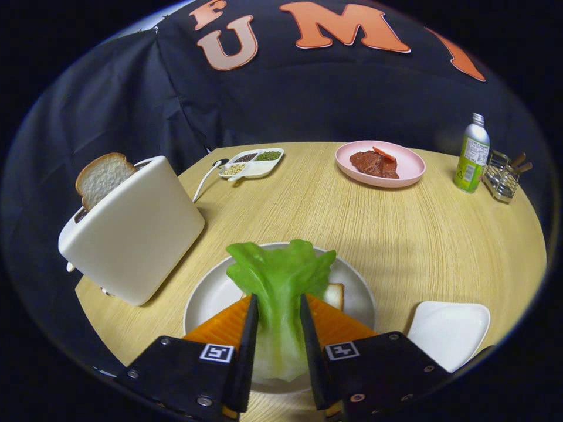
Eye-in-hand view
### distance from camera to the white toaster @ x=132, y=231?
190mm

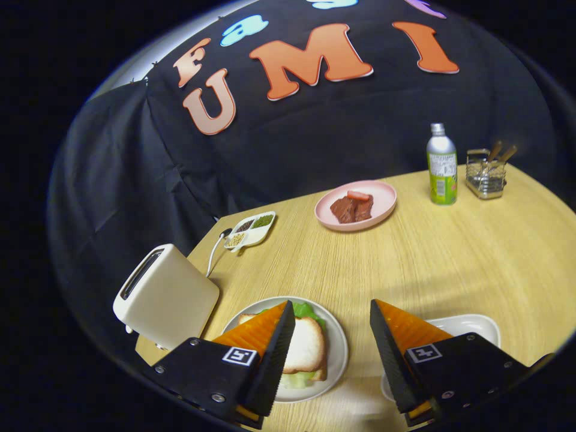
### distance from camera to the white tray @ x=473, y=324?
108mm

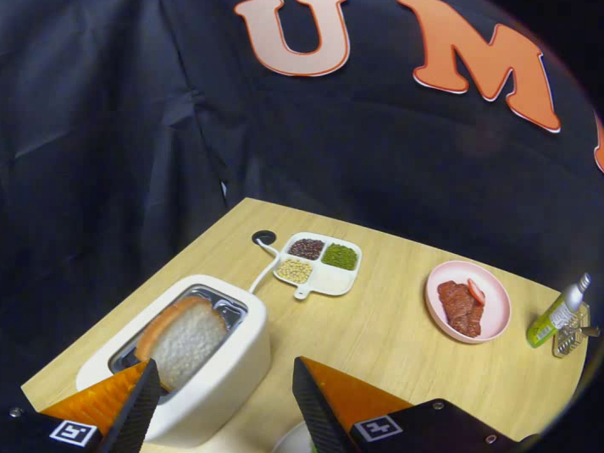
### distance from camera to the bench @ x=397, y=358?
380mm

